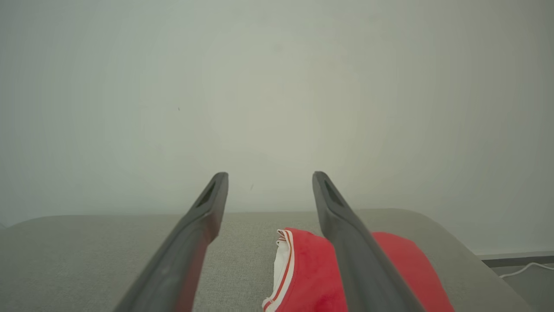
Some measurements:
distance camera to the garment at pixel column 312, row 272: 0.261 meters.
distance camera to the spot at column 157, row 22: 0.493 meters.
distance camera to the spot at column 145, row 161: 0.607 meters.
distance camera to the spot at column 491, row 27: 0.475 meters.
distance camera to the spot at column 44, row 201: 0.665 meters.
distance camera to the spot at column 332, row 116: 0.553 meters.
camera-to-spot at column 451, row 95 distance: 0.528 meters.
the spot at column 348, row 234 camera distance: 0.072 meters.
